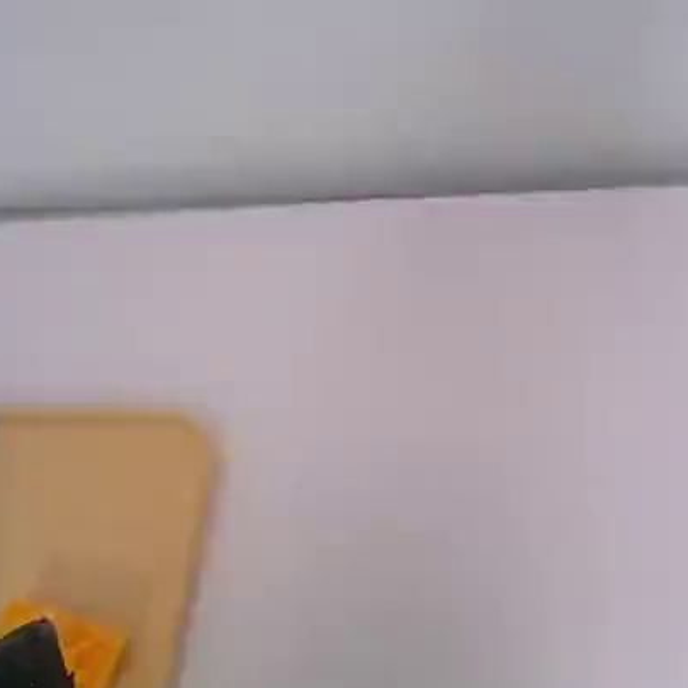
| the orange-yellow block left/right from fingers | Left: 14.2 cm |
| lens-to-orange-yellow block distance | 30.0 cm |
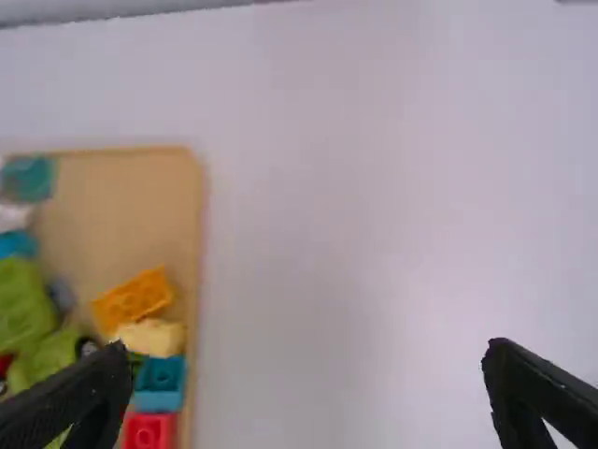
| the pale yellow block seen at [151, 337] left/right from fingers | Left: 12.0 cm |
| lens-to-orange block seen at [132, 299] distance | 29.6 cm |
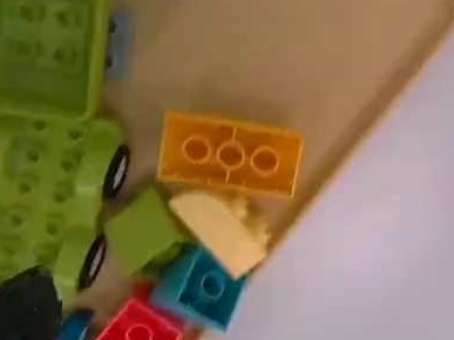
| the orange plastic brick left/right from fingers | Left: 2.3 cm |
| lens-to-orange plastic brick distance | 21.8 cm |
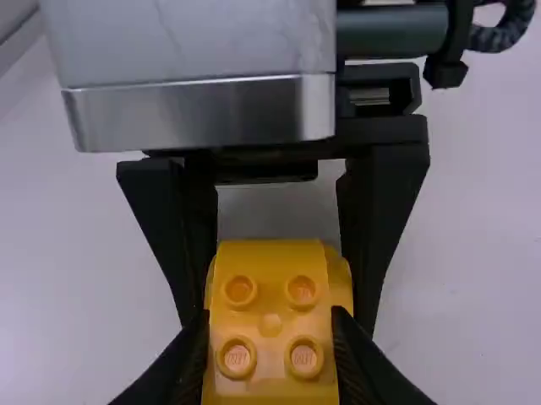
| lens-to-studded yellow block seen at [270, 330] distance | 8.6 cm |
